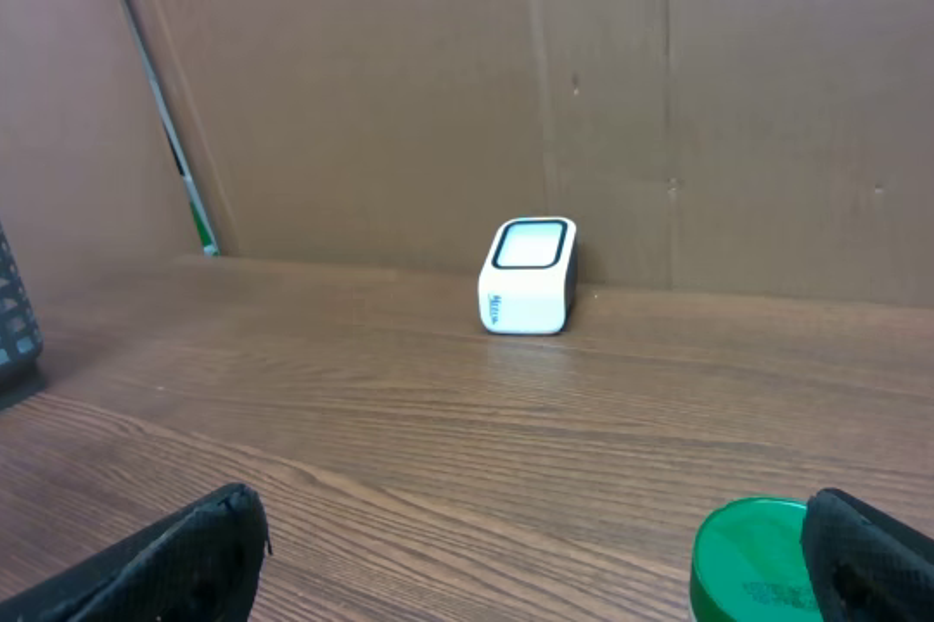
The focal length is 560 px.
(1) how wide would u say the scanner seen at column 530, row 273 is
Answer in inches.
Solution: Maybe 3.8 in.
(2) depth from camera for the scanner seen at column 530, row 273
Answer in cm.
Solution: Looks like 56.4 cm.
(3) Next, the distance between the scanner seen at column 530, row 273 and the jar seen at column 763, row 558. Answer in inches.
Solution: Around 15.4 in, point to point.
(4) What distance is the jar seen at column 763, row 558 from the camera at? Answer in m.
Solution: 0.206 m from the camera.
